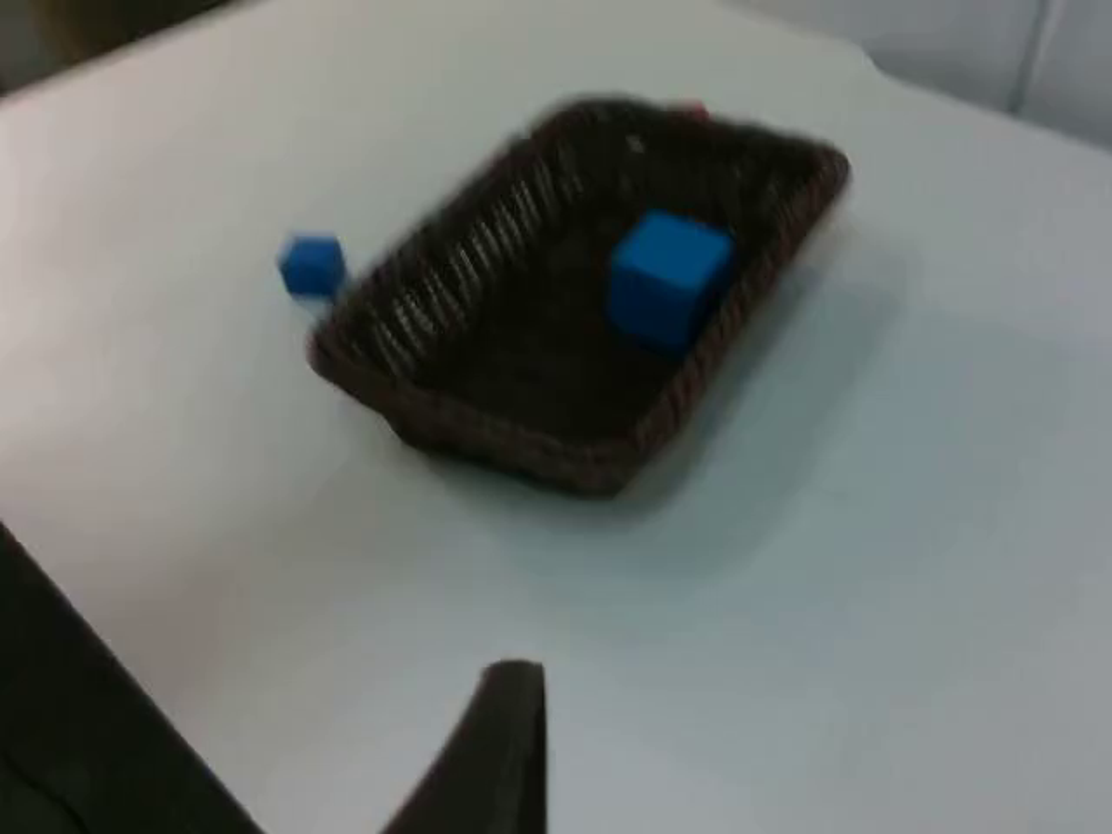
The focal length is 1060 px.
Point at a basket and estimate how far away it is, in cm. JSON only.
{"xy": [575, 297], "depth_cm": 61.4}
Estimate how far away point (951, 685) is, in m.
0.434
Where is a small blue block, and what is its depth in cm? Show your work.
Pixel: (311, 264)
Endpoints: (278, 265), (344, 269)
Apparent size = √((344 − 278)² + (269 − 265)²) = 66 px
Physical size ≈ 3.8 cm
Distance = focal length × physical size / apparent size = 1060 × 3.8 / 66 = 61.0 cm
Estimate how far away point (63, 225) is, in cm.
71.5
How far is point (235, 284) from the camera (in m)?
0.658
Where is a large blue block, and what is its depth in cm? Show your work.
Pixel: (669, 280)
Endpoints: (630, 334), (697, 222)
Apparent size = √((697 − 630)² + (334 − 222)²) = 131 px
Physical size ≈ 6.8 cm
Distance = focal length × physical size / apparent size = 1060 × 6.8 / 131 = 55.0 cm
